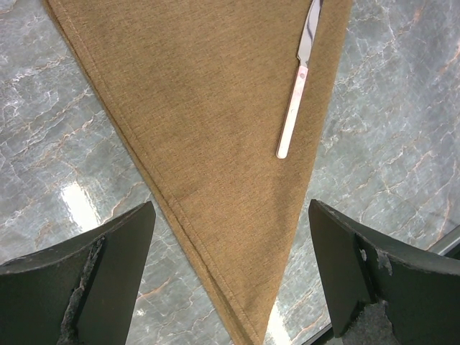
Looking at this frame, how far are the fingertips from the napkin seen at [215, 129], in inches? Answer in a sentence.
Distance is 7.0 in.
